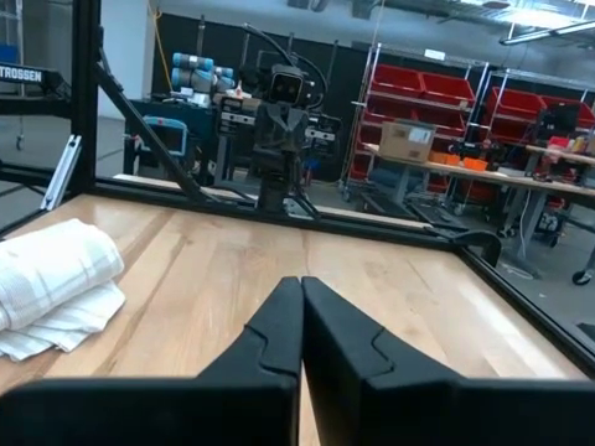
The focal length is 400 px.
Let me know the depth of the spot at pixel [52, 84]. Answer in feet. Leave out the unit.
2.4

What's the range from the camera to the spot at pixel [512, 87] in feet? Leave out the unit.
13.5

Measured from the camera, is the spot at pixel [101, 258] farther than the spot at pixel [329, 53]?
Nope

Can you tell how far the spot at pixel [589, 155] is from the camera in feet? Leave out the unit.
11.3

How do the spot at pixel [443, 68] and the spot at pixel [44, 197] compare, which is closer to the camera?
spot at pixel [44, 197]

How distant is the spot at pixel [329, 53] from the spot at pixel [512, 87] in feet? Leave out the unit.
6.0

